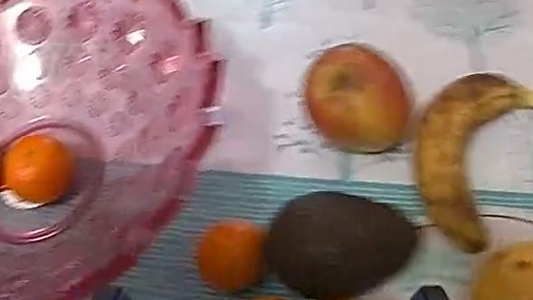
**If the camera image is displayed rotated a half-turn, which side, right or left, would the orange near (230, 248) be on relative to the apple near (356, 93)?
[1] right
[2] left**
1

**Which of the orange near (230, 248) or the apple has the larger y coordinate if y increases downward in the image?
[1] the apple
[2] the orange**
2

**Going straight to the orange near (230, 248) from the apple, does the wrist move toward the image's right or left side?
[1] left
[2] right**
1

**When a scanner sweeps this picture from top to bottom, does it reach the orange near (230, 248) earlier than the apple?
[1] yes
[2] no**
2

